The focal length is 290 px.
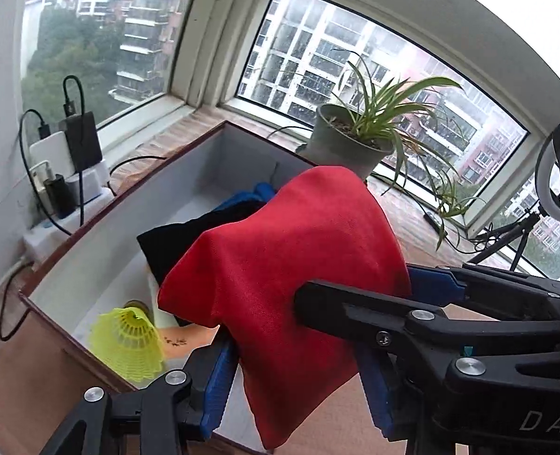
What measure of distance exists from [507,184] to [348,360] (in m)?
0.661

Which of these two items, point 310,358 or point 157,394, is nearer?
point 157,394

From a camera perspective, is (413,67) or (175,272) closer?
(175,272)

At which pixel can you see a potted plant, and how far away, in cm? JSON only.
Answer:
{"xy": [346, 147], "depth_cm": 43.7}

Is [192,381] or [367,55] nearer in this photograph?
[192,381]

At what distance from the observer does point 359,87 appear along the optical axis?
54.6 centimetres

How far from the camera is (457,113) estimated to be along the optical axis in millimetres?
504

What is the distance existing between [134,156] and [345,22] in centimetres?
46.6

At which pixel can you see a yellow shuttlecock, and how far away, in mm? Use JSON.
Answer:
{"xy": [129, 344], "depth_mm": 192}

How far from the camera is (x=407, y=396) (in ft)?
0.204

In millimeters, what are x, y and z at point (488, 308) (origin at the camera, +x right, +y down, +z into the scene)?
(98, 37, 106)

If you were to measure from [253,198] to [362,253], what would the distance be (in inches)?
8.77

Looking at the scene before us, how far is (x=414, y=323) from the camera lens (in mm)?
70

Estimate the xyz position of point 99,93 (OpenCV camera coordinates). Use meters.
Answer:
(-0.278, -0.209, 0.343)

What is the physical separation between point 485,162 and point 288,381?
69.6 centimetres

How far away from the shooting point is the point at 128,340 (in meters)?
0.194

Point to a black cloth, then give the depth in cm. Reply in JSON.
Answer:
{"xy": [182, 236], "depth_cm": 25.6}

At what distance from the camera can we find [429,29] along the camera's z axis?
0.376m

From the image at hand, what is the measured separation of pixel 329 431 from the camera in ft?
0.742

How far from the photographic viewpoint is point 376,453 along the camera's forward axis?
21.7 cm
